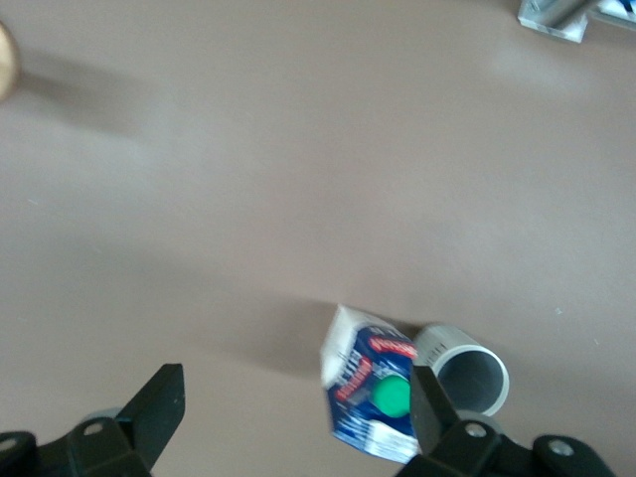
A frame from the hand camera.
[INFO] point (102, 437) or point (455, 65) farther away: point (455, 65)
[INFO] point (37, 346) camera depth (inches): 19.5
[INFO] spatial distance point (392, 196) to point (546, 58) (inches): 10.2
[INFO] Euclidean point (37, 346)–point (102, 437) (inches): 19.9
[INFO] point (392, 196) depth from viewpoint (inches): 19.2
[INFO] range to point (37, 274) (inches): 19.3
[INFO] point (546, 58) camera range (inches): 18.8
[INFO] camera depth of point (190, 106) (inches): 18.8
